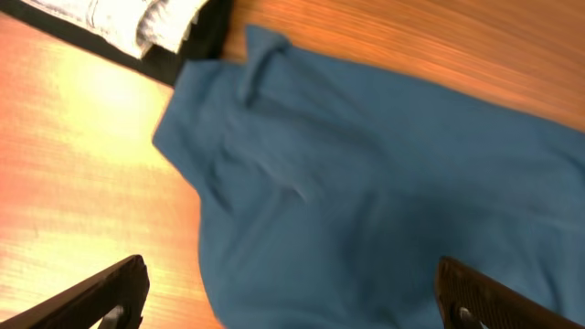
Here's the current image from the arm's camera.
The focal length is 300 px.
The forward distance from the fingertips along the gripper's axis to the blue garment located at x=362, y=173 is 26.7 centimeters.
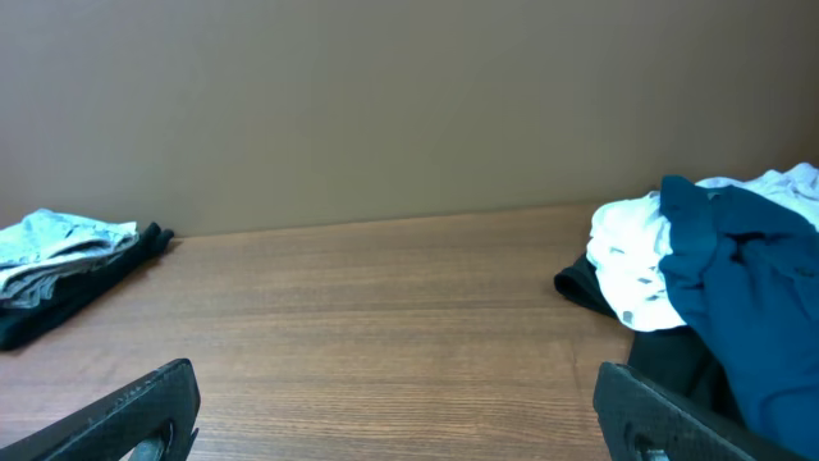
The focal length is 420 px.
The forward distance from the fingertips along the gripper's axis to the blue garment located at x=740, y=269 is 22.9 centimeters.
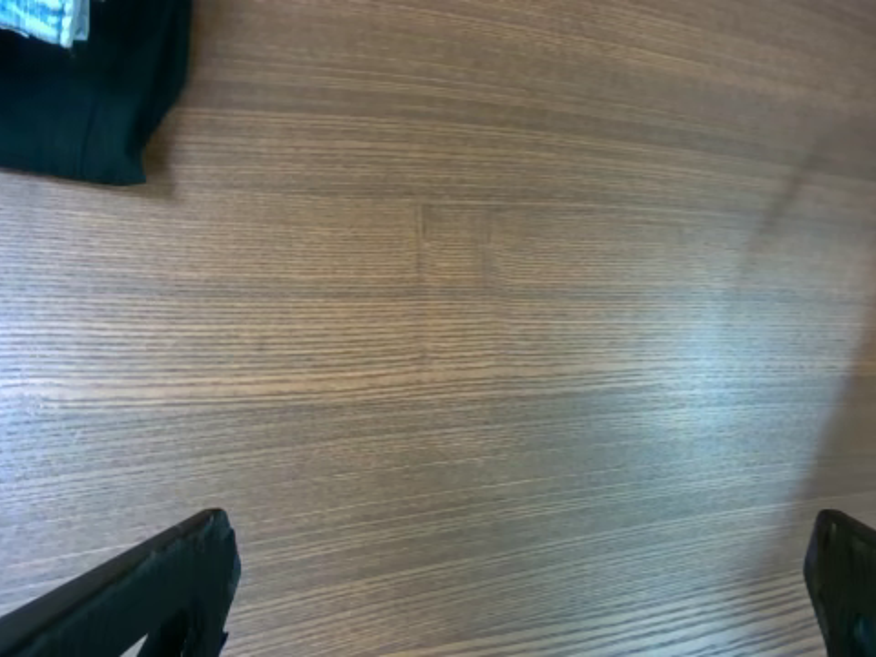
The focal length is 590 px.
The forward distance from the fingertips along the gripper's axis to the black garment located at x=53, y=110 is 17.2 centimeters.
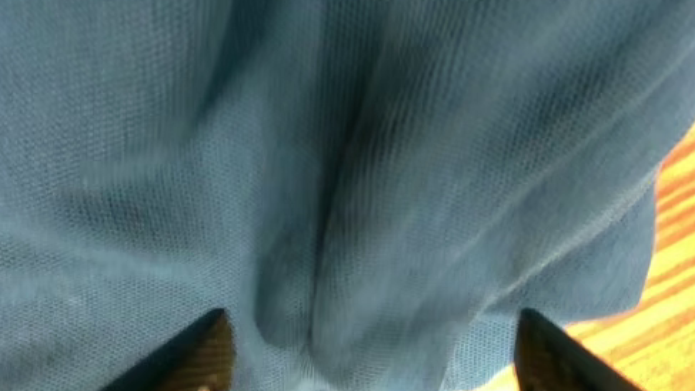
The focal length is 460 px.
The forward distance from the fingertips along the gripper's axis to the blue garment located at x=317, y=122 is 1.7 centimeters.
